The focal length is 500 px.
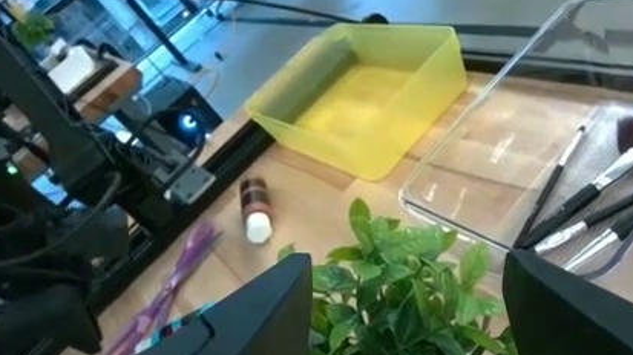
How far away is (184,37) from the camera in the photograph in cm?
469.1

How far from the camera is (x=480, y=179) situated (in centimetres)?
44.7

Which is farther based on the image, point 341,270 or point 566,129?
point 566,129

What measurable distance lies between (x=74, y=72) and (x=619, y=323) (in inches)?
77.62

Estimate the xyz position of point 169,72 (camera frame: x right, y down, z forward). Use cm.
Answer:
(-122.8, -88.6, 441.6)

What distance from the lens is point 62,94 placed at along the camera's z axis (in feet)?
2.037

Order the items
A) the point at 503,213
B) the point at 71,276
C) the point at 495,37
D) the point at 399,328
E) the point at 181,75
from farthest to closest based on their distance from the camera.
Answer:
the point at 181,75 > the point at 495,37 > the point at 71,276 > the point at 503,213 > the point at 399,328

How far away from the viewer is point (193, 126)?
2.373 metres

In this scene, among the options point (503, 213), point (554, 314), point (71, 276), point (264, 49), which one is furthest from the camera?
point (264, 49)

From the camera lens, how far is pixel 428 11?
2.716 metres

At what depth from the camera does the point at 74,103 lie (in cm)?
159.8

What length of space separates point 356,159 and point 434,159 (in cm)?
8.0

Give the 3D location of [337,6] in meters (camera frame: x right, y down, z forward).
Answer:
(0.160, -1.179, 3.489)

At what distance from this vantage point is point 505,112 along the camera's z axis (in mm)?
492

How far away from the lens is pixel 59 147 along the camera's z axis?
1.934 feet

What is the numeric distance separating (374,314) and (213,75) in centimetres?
376.9

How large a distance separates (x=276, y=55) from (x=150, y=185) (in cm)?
286.6

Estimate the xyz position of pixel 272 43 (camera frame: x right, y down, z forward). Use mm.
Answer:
(-302, -951, 3636)

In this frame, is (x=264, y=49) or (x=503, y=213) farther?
(x=264, y=49)

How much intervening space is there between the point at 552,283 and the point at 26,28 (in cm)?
257.3

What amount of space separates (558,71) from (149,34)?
4.556m

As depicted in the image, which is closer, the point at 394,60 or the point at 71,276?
the point at 71,276

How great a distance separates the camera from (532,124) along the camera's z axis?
0.458m
